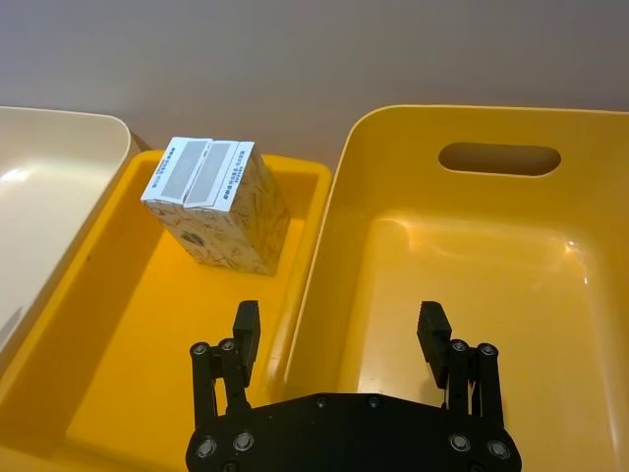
1. Which is nearer to the camera, would you say: the point at (459,453) or the point at (377,329)?
the point at (459,453)
2. Can you tell how far the point at (201,226) is from the camera?
27.5 centimeters
3. How far do you reckon the point at (377,329) is from the point at (459,453)?
19.8 centimeters
4. Camera distance of the point at (529,392)?
26.5 centimeters
5. Please tell me the depth of the point at (415,393) as seen from the camera.
27.6 centimeters
